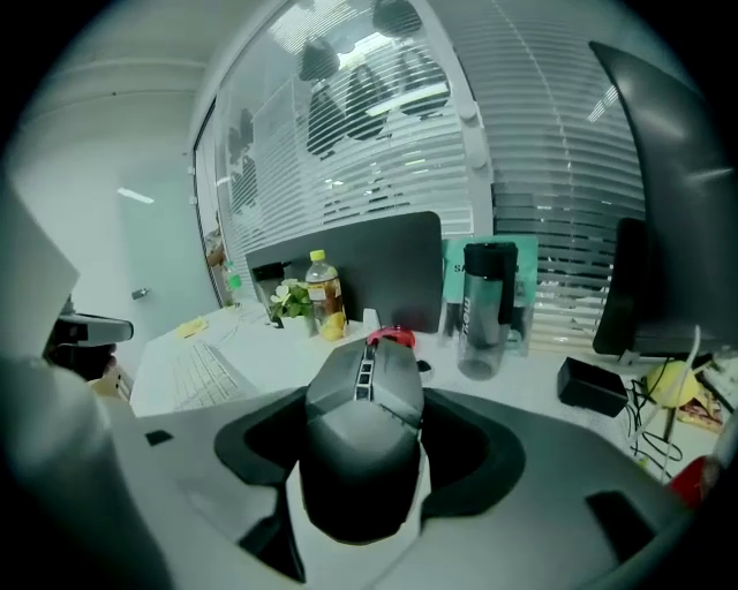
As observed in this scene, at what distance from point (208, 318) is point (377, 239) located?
0.925 m

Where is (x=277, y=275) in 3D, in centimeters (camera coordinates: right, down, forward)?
(-25.7, -6.9, 45.1)

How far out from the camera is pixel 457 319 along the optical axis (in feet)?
0.935

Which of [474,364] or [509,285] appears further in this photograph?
[474,364]

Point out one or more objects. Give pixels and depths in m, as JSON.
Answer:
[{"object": "dark mouse", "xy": [363, 429], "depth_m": 0.071}]

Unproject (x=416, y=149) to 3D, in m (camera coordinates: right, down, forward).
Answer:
(0.099, -0.315, 0.288)

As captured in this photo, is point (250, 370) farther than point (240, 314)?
No

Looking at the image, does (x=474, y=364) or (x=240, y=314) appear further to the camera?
(x=240, y=314)

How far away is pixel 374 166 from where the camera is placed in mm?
349

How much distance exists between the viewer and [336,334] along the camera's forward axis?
0.384 m

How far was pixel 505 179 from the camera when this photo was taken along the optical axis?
218mm

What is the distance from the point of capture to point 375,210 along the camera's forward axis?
14.87 inches

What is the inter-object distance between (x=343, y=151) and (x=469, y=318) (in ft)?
1.610

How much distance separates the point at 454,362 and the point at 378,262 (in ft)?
0.765

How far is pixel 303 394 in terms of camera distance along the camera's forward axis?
0.277 ft

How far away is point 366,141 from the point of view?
334 millimetres

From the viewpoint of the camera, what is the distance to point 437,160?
0.276m

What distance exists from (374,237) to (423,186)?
0.152m
